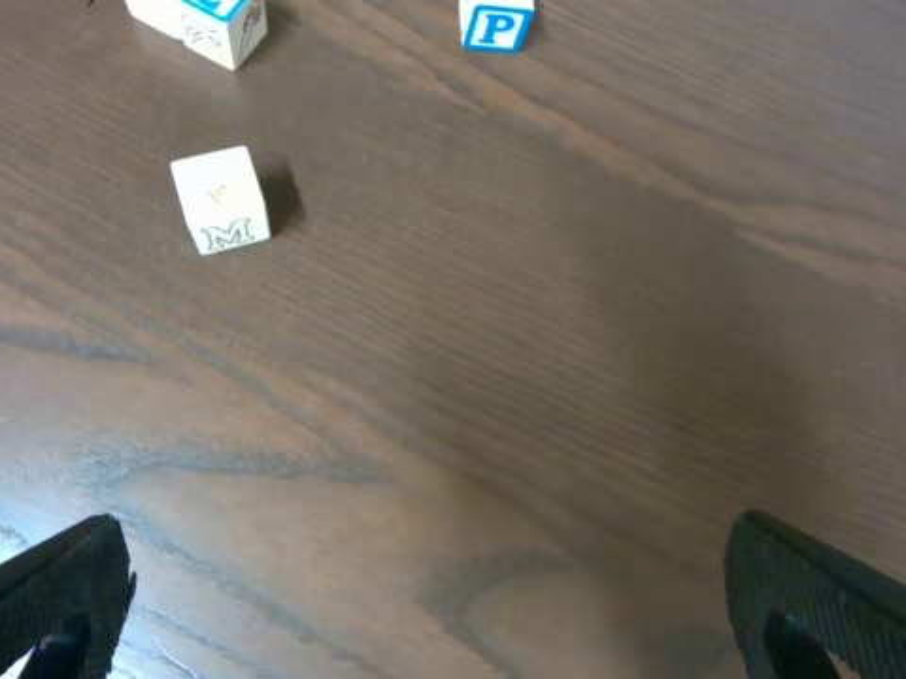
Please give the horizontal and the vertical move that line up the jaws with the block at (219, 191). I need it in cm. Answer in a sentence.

Translate 7.8 cm left and 2.4 cm up.

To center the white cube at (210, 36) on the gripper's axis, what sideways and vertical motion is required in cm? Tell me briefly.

9.4 cm left and 8.0 cm up in the gripper frame.

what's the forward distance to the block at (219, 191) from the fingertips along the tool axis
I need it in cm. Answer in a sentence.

That'd be 16.9 cm.

